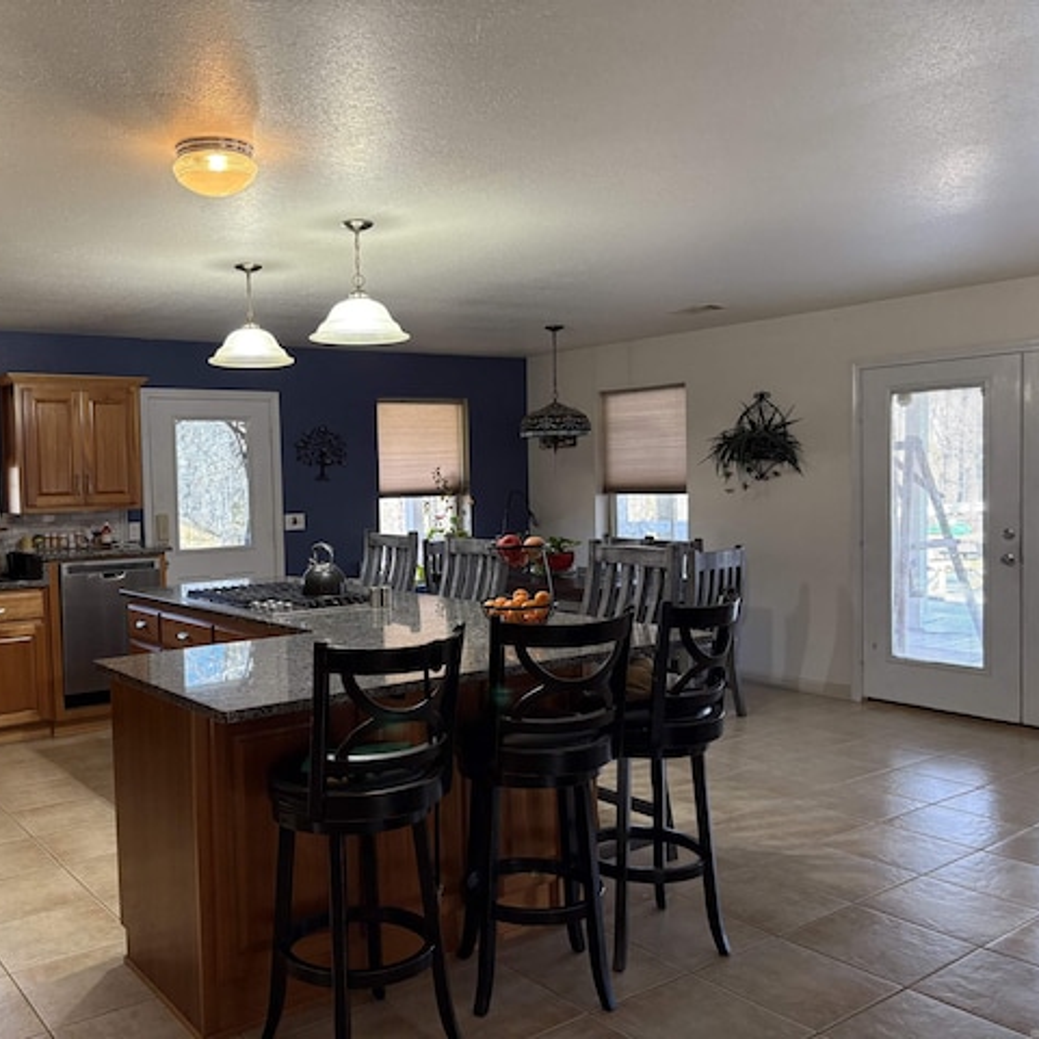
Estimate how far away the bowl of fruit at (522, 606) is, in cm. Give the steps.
Edge pixels: (483, 606), (552, 605)
Physical span ≈ 22.0 cm
Apparent span = √((552 − 483)² + (606 − 605)²) = 69 px
Focal length ≈ 1040 px
Depth = focal length × physical span ÷ apparent span = 1040 × 22.0 ÷ 69 = 331.6 cm
